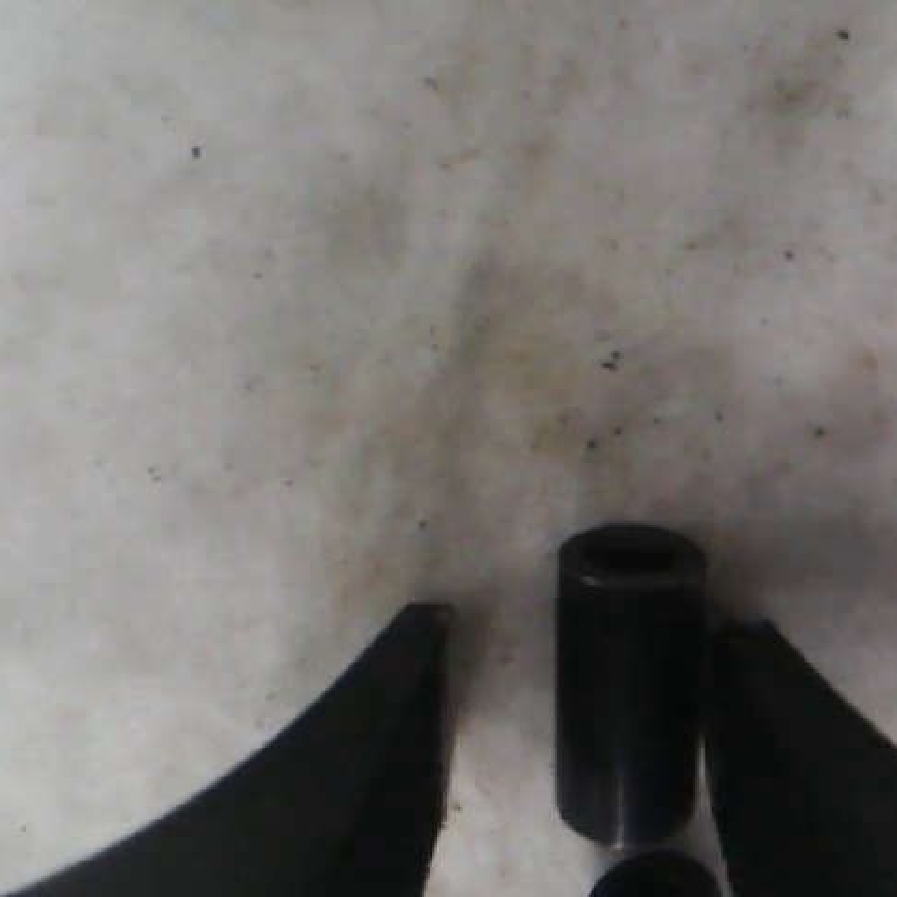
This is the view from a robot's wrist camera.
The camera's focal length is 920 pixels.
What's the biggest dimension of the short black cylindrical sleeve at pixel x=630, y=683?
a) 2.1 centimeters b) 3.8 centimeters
b) 3.8 centimeters
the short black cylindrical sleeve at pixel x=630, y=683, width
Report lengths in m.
0.018 meters
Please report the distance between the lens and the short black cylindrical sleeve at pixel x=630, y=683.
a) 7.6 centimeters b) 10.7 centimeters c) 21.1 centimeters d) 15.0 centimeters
b) 10.7 centimeters
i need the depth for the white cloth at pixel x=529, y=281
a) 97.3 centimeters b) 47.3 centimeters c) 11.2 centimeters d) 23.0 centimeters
c) 11.2 centimeters
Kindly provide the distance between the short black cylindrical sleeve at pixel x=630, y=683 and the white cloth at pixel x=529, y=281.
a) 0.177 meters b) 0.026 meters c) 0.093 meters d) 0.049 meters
d) 0.049 meters
